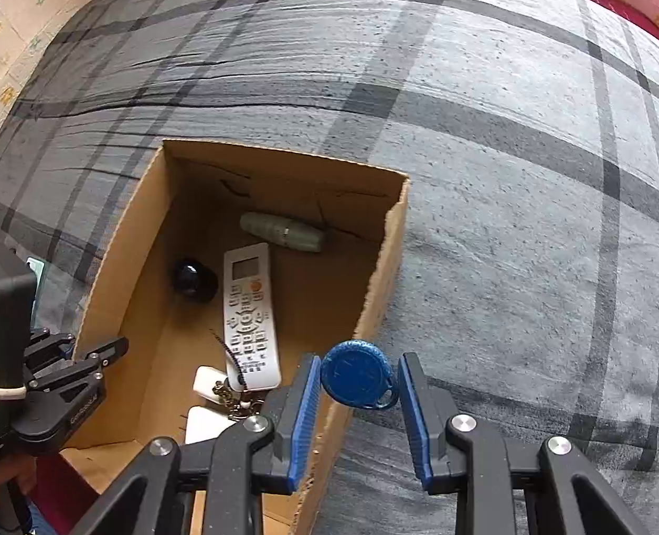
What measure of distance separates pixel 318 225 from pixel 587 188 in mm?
305

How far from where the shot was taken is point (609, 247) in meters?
0.25

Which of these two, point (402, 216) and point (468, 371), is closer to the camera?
point (402, 216)

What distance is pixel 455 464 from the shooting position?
60mm

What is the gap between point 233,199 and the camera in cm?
31.1

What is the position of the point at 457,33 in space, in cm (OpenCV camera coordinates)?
(18.1, -35.6, 36.4)

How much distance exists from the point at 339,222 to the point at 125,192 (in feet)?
1.06

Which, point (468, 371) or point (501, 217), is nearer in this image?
point (468, 371)

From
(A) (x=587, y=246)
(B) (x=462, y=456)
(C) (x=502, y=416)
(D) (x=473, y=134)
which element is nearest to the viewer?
(B) (x=462, y=456)

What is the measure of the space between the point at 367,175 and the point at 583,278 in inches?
9.48

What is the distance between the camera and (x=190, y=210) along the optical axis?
0.31m

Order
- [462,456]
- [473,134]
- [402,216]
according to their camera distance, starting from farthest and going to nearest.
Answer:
[473,134], [402,216], [462,456]

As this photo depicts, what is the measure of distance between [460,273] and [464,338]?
58 millimetres

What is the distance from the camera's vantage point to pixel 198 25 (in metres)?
0.49

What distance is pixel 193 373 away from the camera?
291mm

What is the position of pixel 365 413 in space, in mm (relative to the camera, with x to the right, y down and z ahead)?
(29, 124, 253)

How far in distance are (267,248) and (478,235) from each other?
0.656ft

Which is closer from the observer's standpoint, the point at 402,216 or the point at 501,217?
the point at 402,216

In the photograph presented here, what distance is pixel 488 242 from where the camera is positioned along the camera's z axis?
0.28 meters

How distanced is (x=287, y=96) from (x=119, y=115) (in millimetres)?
342

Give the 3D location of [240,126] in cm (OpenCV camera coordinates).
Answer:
(-11.7, -18.0, 37.5)

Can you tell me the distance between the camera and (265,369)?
25.6cm

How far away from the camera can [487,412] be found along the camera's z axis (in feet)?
0.77
